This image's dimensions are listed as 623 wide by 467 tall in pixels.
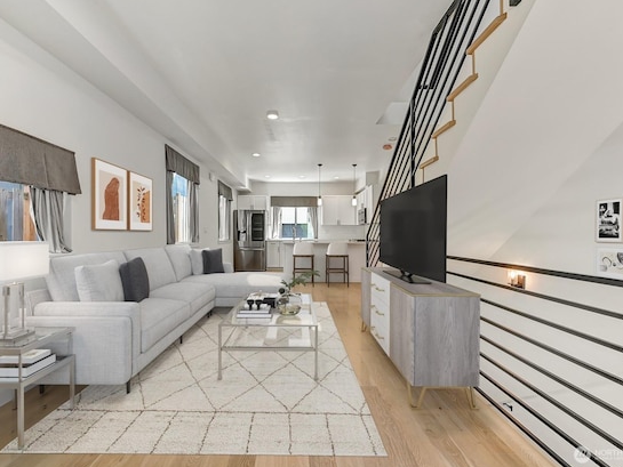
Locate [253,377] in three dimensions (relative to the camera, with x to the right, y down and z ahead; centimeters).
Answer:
(-48, 116, 269)

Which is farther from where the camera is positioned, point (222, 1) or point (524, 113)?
point (222, 1)

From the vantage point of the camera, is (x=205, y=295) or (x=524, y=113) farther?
(x=205, y=295)

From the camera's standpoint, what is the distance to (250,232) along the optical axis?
1003cm

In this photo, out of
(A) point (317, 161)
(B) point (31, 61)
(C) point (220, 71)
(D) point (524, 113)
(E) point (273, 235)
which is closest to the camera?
(D) point (524, 113)

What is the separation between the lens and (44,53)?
8.17 ft

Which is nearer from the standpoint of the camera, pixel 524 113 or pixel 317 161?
pixel 524 113

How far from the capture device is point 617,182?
3.06 meters

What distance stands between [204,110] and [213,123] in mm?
598

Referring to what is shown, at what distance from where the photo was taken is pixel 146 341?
2.51 m

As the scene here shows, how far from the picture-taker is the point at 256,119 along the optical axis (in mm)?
4827

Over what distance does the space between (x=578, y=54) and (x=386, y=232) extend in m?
2.27

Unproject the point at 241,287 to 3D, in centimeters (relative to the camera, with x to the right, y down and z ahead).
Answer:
(-95, 73, 450)

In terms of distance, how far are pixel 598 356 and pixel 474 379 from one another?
2.10m

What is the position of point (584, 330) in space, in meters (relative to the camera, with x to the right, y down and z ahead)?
(2.71, 0.97, 3.52)

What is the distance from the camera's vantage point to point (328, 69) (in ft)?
11.2

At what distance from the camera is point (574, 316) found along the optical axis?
12.0 feet

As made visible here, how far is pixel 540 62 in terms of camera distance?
165cm

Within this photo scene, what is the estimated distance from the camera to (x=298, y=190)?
1059cm

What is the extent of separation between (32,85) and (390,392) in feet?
11.6

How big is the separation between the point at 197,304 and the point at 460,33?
355 centimetres

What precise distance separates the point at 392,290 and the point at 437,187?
90cm

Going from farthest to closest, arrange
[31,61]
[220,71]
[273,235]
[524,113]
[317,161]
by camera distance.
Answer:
[273,235] → [317,161] → [220,71] → [31,61] → [524,113]
